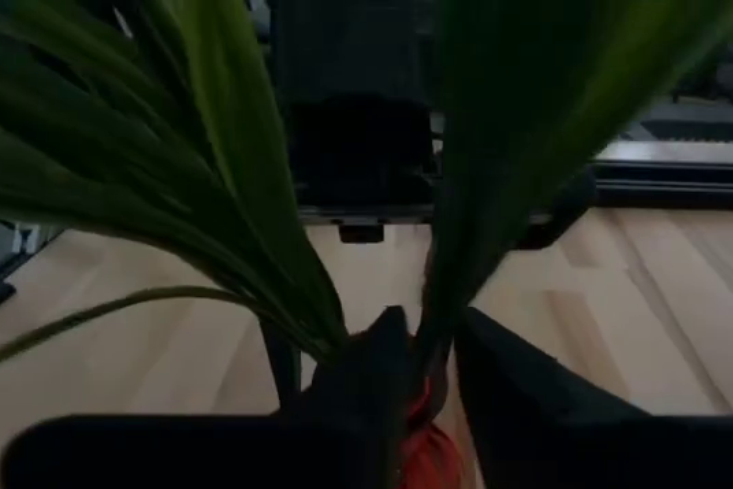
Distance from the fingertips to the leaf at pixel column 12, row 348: 28.8cm.
